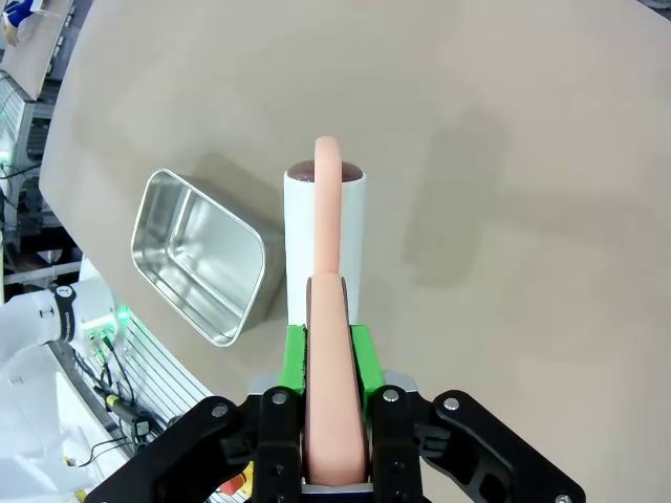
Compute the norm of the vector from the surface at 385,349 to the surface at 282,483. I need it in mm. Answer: approximately 268 millimeters
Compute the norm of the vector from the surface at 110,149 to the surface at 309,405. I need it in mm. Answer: approximately 564 millimeters
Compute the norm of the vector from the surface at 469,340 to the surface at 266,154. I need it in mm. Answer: approximately 264 millimeters
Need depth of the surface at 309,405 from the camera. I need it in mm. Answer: approximately 114 millimeters
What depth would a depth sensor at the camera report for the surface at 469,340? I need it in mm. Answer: approximately 306 millimeters
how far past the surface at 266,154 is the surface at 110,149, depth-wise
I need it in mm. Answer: approximately 129 millimeters
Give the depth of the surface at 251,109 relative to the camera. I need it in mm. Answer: approximately 379 millimeters
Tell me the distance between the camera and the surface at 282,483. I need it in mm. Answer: approximately 80 millimeters
